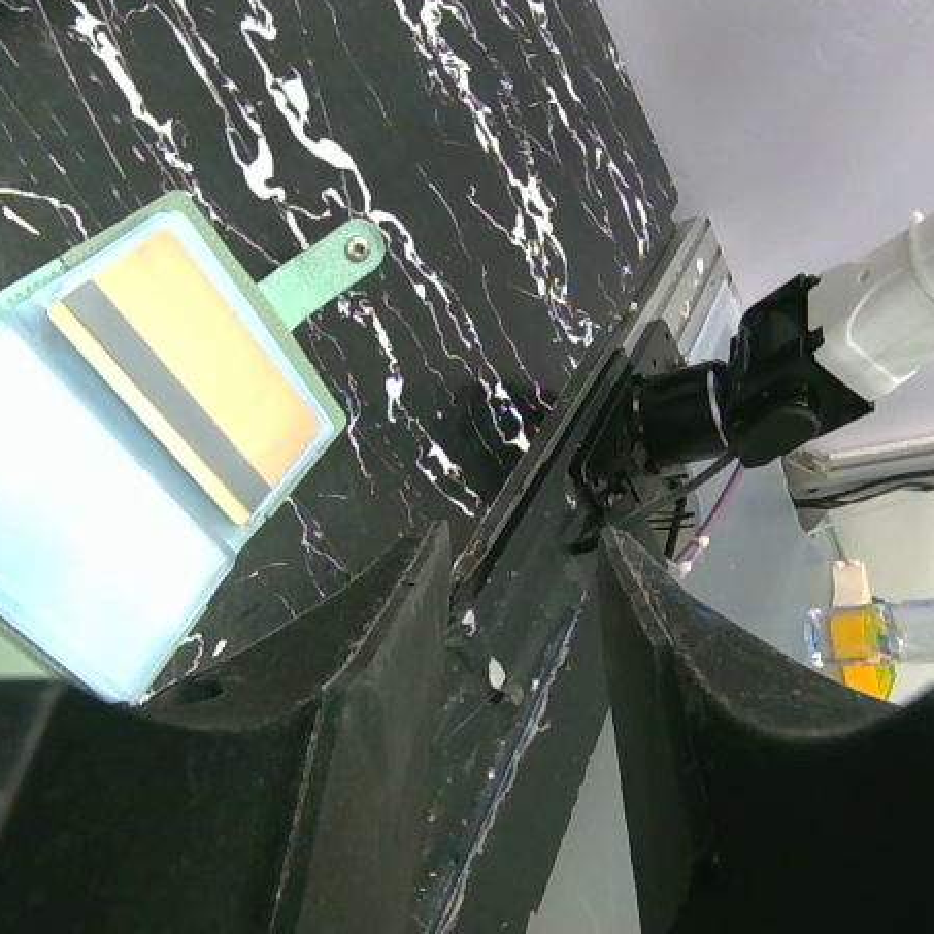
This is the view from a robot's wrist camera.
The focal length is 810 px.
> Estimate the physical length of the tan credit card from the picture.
roughly 3.4 in
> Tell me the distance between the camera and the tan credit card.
roughly 9.8 in
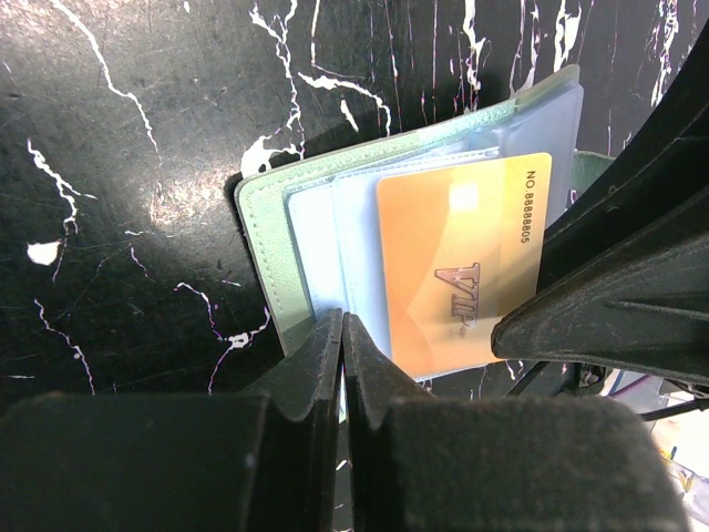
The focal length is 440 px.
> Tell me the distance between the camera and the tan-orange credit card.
roughly 5.5 in
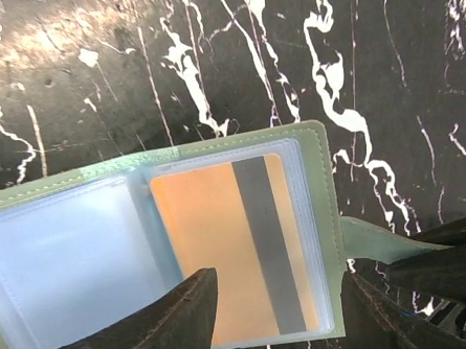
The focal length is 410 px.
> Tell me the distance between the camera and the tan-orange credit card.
roughly 6.3 in
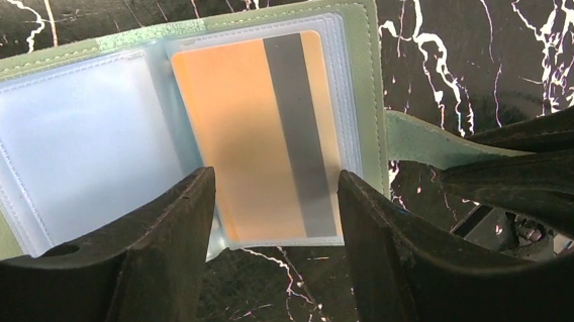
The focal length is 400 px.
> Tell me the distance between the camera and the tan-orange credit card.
roughly 5.5 in
